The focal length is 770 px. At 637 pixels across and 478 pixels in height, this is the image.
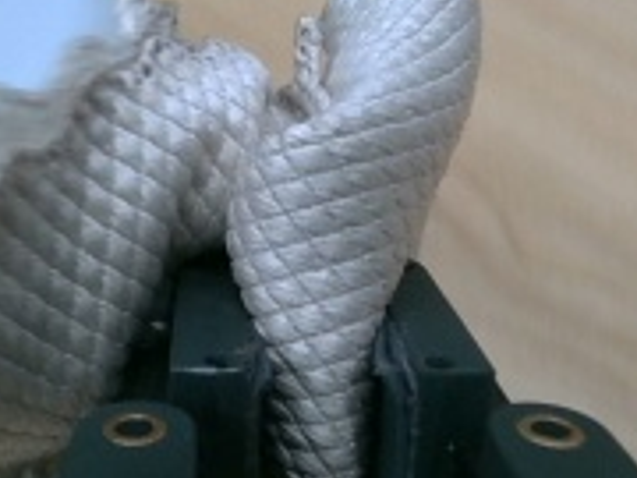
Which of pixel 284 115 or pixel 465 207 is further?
pixel 465 207

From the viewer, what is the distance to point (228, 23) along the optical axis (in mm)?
288

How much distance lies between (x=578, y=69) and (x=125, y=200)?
0.661 feet

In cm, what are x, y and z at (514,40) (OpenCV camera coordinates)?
(6.3, -6.5, 26.1)

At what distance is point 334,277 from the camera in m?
0.082

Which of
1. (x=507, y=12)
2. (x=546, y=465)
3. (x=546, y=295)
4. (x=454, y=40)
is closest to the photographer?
(x=546, y=465)

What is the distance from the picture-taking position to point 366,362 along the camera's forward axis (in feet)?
0.276

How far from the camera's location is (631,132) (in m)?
0.230

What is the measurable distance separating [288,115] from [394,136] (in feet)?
0.041

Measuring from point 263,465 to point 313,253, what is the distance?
2.5 centimetres

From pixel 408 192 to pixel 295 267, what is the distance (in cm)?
1.5

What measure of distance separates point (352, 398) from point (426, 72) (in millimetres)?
36

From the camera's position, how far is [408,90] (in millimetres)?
83

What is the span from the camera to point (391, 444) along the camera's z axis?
0.258ft

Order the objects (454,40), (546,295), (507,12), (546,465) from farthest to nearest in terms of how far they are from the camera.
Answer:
(507,12)
(546,295)
(454,40)
(546,465)

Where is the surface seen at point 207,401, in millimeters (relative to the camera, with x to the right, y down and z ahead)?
(-11, 16, 74)

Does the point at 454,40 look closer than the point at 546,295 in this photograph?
Yes

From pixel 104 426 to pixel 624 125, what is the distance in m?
0.202

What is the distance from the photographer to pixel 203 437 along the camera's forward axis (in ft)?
0.243

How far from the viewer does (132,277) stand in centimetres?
8.4

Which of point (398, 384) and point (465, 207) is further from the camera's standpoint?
point (465, 207)

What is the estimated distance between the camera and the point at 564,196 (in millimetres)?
217

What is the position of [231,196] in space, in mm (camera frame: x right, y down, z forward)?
(-10, -5, 85)
